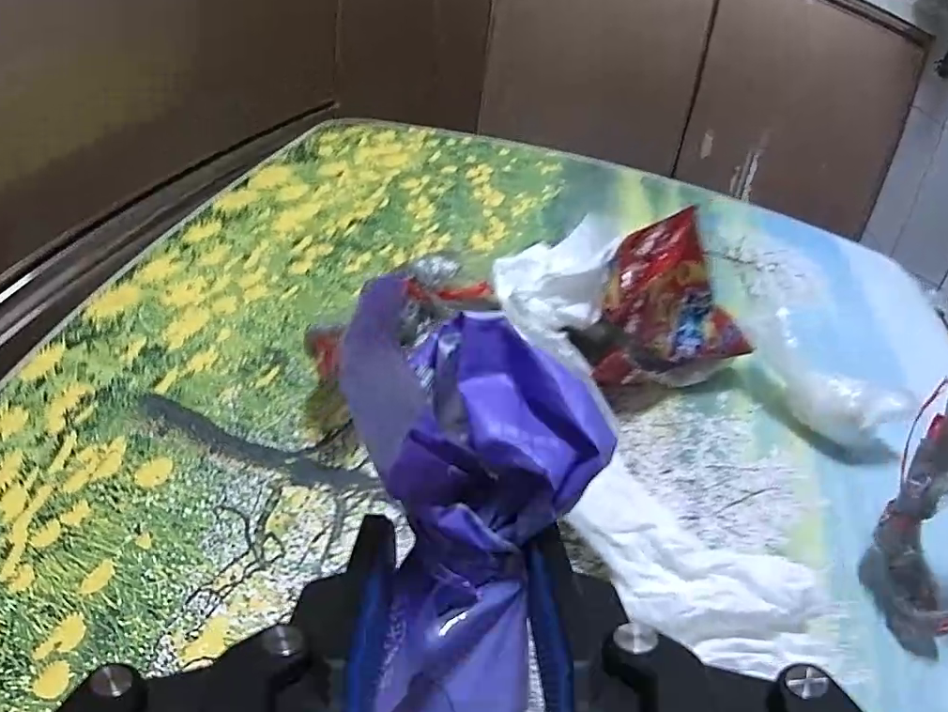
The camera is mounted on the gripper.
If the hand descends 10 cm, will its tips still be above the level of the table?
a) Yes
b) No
b)

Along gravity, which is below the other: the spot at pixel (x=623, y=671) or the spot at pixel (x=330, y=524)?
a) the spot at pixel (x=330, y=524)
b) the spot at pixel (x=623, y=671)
a)

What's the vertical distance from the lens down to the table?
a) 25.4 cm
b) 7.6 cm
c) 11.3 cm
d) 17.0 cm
d)

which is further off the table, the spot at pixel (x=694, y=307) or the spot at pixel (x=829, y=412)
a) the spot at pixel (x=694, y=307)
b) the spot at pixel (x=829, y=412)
a)

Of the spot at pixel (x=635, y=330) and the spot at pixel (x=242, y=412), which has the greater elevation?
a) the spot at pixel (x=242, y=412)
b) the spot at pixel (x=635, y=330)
b)

